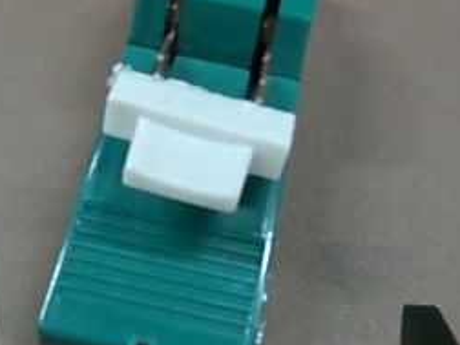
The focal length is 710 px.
Input: Can the hand, opened 5 cm, get around the white lever?
Output: yes
Input: Need the white lever's length. No need to be exact.
Output: Somewhere around 4 cm.
